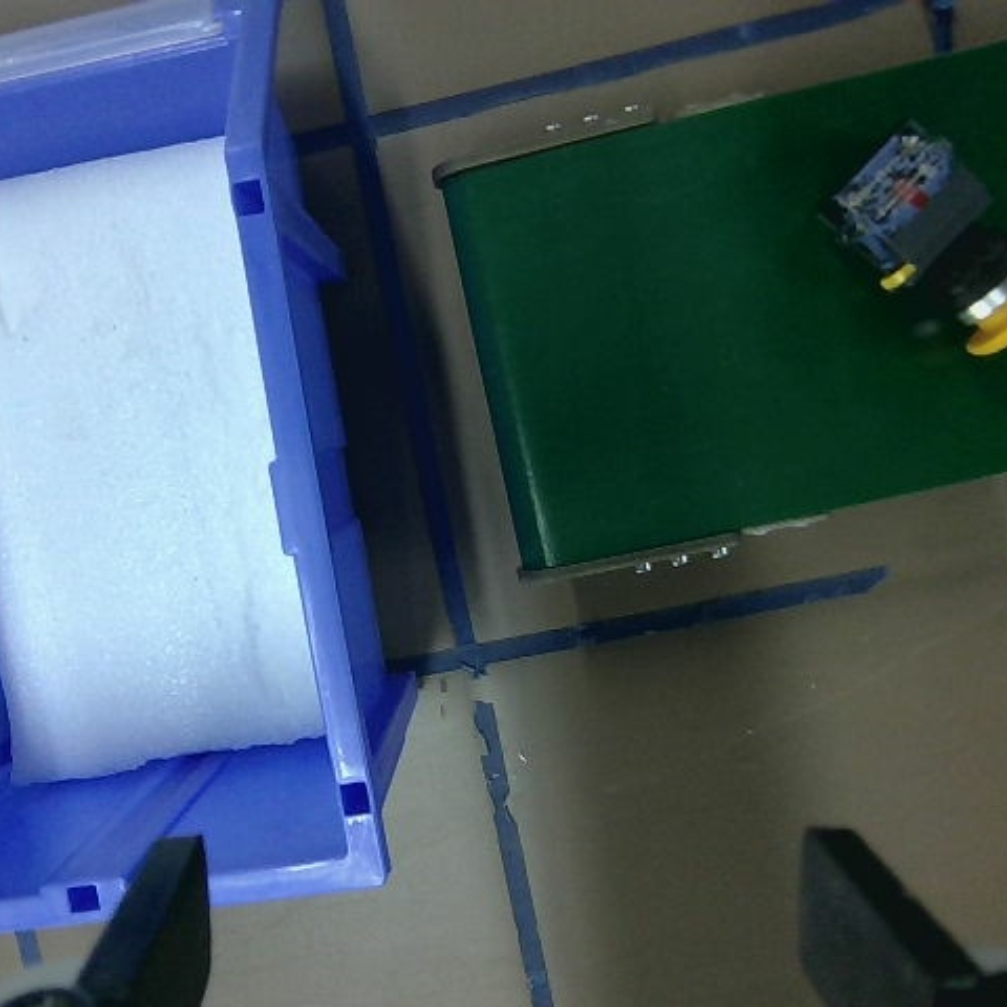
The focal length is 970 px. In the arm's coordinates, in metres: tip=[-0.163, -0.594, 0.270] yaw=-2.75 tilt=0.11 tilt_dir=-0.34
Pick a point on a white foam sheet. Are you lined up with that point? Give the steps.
White foam sheet: pixel (82, 292)
Where the gripper would land: (506, 610)
Gap right in the image ≈ -0.175 m
Gap up in the image ≈ 0.143 m
Image right, in the arm's axes = (cos(yaw), sin(yaw)) = (cos(-2.75), sin(-2.75)) = (-0.924, -0.382)
Image up, in the arm's axes = (-sin(yaw), cos(yaw)) = (0.382, -0.924)
Move = gap right × image right + gap up × image up = -0.175 × (-0.924, -0.382) + 0.143 × (0.382, -0.924) = (0.216, -0.065) m
New position = tip + move = (-0.163, -0.594) + (0.216, -0.065) = (0.053, -0.659) m
Length of the move = √(0.216² + (-0.065)²) = 0.226 m
Lined up (within 0.02 m)? 0.226 ≥ 0.02, so no
